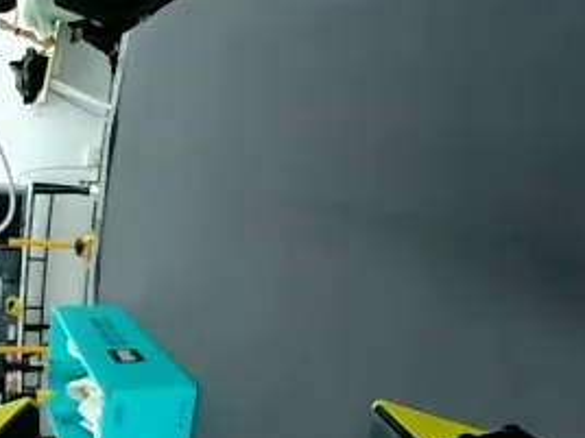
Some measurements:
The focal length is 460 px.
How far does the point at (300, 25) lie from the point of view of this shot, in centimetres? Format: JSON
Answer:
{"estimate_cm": 55}
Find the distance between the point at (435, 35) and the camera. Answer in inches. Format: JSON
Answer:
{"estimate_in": 16}
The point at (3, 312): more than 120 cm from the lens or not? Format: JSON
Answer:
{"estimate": true}
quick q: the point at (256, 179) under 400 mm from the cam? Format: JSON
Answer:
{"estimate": false}
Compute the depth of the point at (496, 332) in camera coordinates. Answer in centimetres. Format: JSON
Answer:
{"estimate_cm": 34}
